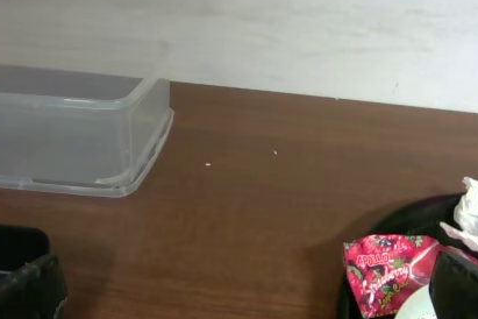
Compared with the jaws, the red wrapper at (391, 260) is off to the right.
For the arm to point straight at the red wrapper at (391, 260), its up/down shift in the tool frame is 145 millimeters down.
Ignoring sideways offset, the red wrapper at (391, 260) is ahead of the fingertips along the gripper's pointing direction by 157 millimeters.
